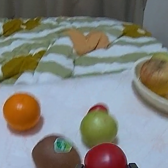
Not the pixel distance, the real one: how far is the small glossy red tomato at (106, 166) from pixel (40, 52)? Reply in plain English. Answer: Close to 86.5 cm.
Say the depth of the small glossy red tomato at (106, 166). Reply in plain English. Answer: About 13.6 cm from the camera.
Give me the depth of pixel (143, 55). Reply in plain English. Answer: Depth: 98.7 cm.
